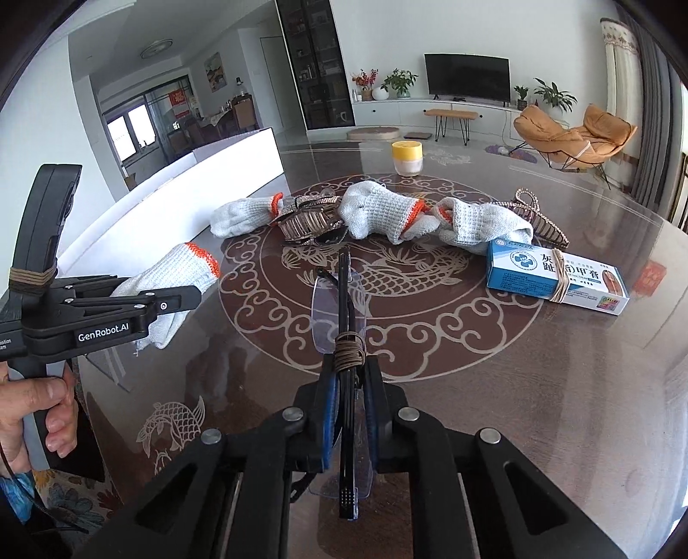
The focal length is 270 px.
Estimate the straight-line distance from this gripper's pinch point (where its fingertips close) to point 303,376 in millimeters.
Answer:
53

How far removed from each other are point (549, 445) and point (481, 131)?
110.21 inches

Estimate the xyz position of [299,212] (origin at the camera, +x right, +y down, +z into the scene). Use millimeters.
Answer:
(-47, -81, 248)

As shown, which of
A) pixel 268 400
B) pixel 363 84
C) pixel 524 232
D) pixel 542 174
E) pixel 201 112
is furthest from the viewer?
pixel 201 112

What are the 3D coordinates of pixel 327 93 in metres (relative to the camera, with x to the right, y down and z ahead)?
(-0.268, -2.576, 2.662)

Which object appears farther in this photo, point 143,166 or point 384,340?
point 143,166

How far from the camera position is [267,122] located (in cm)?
371.5

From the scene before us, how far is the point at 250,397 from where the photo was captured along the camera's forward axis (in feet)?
0.531

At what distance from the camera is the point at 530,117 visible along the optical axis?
1235 millimetres

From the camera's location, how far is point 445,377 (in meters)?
0.151

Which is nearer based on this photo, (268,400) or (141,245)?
(268,400)

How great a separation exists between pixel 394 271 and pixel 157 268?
19.4 cm

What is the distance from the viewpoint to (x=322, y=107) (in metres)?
2.853

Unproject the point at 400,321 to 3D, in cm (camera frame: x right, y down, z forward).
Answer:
(3.7, 1.9, 18.8)

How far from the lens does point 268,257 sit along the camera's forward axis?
27.5 cm

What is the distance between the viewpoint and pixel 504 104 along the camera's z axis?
70.50 inches

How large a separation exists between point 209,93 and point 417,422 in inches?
228.57

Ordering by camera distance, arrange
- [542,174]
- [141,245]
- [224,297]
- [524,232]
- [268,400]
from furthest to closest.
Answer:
[542,174], [141,245], [224,297], [524,232], [268,400]

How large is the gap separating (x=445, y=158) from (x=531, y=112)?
1784 mm

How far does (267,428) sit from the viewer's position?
0.228 feet

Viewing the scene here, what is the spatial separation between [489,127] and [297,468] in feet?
9.341

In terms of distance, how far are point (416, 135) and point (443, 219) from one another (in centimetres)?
271.9

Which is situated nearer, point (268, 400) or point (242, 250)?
point (268, 400)

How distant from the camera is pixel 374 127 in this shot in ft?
8.638

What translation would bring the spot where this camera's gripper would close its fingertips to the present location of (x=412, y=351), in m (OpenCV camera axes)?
(0.041, 0.001, 0.039)

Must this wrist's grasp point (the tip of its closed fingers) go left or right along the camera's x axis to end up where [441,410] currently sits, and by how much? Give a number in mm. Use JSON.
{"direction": "right", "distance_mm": 53}

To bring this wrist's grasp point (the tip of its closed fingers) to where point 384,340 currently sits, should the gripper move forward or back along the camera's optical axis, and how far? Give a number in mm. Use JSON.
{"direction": "forward", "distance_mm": 49}
